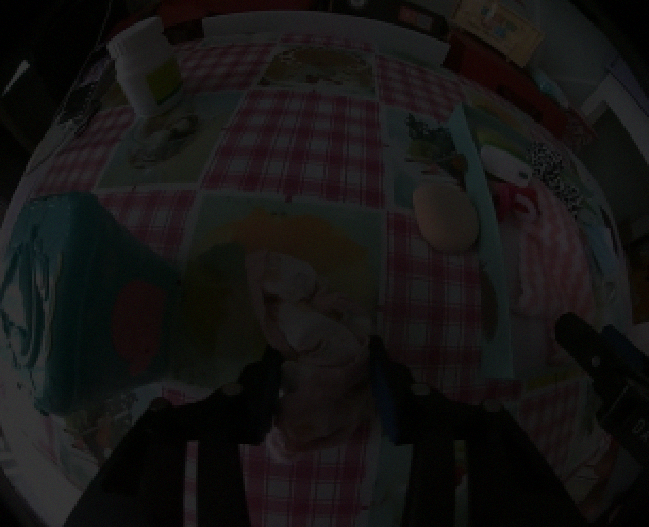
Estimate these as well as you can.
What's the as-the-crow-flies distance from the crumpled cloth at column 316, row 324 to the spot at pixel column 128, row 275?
8.1 cm

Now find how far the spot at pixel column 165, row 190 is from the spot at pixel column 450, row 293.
20.2 cm

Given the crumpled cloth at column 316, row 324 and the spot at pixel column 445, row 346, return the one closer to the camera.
The crumpled cloth at column 316, row 324

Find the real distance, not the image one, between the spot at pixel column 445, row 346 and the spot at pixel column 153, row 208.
20.8 cm

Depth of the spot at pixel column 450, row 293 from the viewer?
14.1 cm

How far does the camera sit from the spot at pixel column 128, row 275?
7.6 cm

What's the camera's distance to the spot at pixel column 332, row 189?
15.1 cm

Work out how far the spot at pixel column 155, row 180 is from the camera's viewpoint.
14.2 cm

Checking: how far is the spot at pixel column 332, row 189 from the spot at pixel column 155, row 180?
13.0 cm

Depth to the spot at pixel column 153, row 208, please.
13.6 cm

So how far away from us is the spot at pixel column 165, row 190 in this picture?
14.0 cm

